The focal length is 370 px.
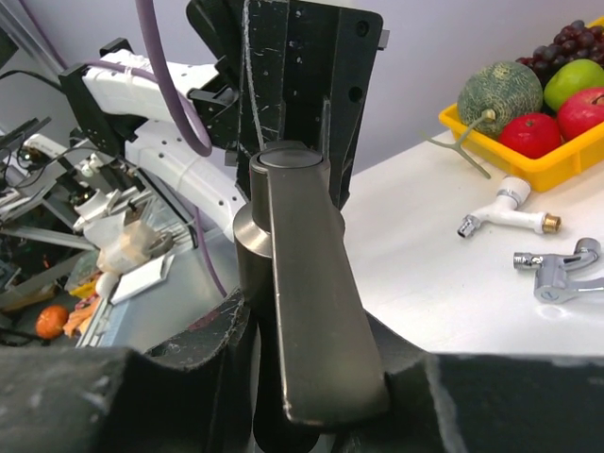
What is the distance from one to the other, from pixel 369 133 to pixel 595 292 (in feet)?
1.673

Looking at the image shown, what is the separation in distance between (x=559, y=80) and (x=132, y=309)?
2.922 ft

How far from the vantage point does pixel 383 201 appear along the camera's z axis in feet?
2.160

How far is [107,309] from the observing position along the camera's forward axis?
83.7 cm

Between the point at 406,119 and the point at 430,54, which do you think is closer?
the point at 430,54

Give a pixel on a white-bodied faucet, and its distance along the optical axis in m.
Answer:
(505, 209), 0.481 m

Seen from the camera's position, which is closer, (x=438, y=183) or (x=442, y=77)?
(x=438, y=183)

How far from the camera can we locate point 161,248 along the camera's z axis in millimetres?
895

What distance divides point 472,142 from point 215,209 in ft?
1.347

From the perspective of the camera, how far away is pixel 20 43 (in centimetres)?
61.9

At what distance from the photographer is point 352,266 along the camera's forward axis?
1.904 ft

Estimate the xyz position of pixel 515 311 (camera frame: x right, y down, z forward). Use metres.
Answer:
(0.235, 0.090, 0.402)

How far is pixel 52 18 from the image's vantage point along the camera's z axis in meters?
0.617

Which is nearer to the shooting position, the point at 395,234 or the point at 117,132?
the point at 117,132

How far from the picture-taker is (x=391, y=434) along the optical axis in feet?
0.166

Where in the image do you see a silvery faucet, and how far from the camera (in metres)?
(557, 269), 0.389 metres

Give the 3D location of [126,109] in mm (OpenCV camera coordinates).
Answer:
(-202, -138, 423)

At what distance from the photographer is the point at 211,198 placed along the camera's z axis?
500 millimetres

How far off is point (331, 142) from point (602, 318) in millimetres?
357

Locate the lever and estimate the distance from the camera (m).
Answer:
(311, 311), 0.055 m
